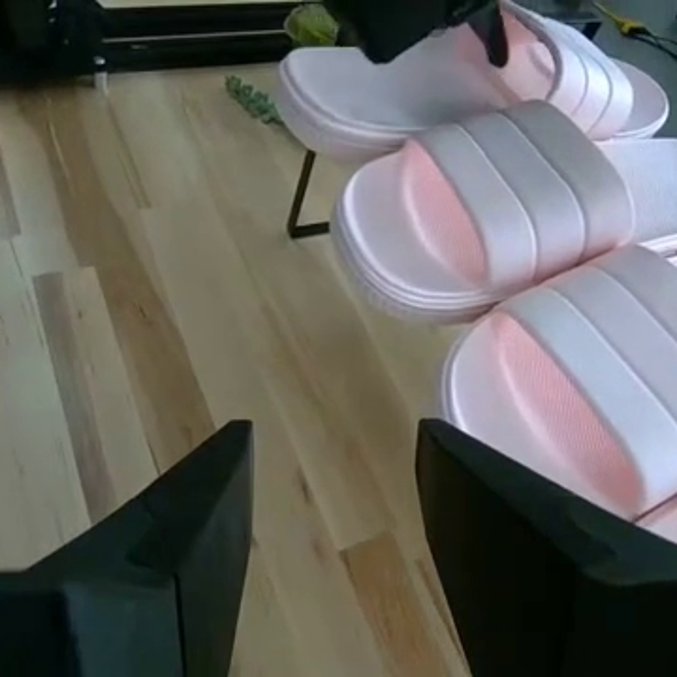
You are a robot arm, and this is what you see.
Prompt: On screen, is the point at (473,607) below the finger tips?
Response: Yes.

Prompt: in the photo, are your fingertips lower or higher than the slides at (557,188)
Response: Lower.

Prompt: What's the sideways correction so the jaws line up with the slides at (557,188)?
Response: 10.8 cm right.

